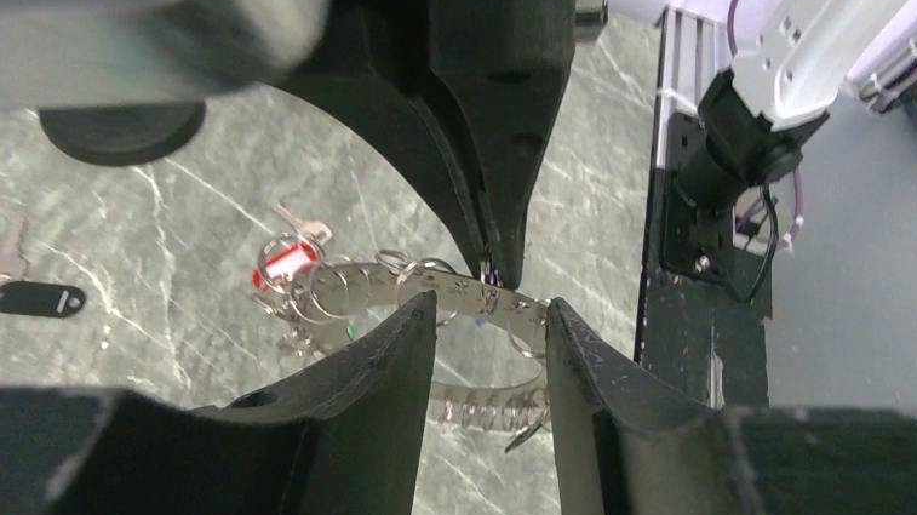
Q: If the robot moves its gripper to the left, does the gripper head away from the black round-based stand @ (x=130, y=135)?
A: No.
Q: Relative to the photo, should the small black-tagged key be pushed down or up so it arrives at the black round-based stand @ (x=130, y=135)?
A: Up.
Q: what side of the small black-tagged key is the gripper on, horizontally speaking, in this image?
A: Right.
